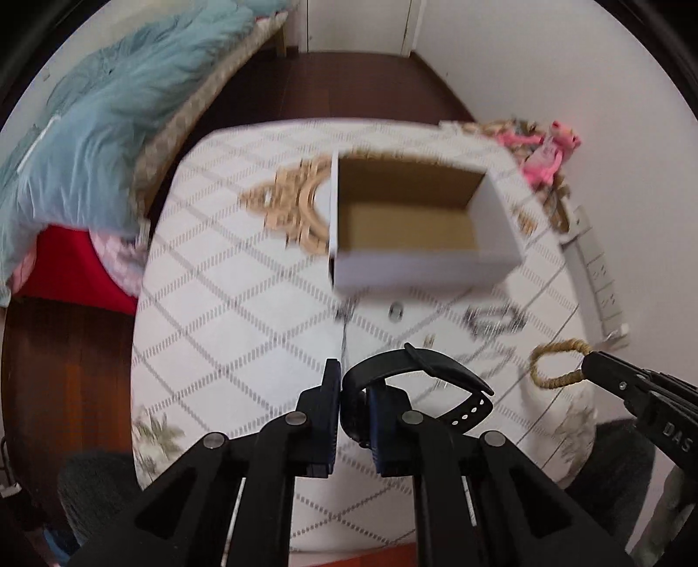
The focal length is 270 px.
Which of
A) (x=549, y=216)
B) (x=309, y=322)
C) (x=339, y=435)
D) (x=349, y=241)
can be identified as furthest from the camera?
(x=549, y=216)

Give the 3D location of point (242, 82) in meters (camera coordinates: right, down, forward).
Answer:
(-0.716, -1.416, 1.240)

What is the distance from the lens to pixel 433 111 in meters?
1.180

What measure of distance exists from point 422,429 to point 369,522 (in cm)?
20.4

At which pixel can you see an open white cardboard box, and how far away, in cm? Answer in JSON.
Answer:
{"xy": [415, 218], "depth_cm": 30.2}

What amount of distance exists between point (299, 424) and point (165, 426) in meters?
0.232

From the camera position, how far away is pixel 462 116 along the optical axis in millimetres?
1159

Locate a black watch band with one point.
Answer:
[430, 371]

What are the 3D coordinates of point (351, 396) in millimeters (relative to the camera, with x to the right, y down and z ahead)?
(0, 39, 99)

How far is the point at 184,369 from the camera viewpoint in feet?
0.730

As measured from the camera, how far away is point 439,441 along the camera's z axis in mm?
63

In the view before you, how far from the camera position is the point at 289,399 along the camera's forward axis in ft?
0.732

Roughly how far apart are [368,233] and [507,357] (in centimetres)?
20.6

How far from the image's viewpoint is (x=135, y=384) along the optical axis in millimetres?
208

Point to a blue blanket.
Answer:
(100,131)

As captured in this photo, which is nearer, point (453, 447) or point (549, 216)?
point (453, 447)

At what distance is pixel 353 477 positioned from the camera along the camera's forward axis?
20.0cm

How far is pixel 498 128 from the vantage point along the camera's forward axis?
2.347 feet

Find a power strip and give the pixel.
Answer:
(598, 284)

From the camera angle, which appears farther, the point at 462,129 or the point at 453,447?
the point at 462,129

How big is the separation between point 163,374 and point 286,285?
0.163 m
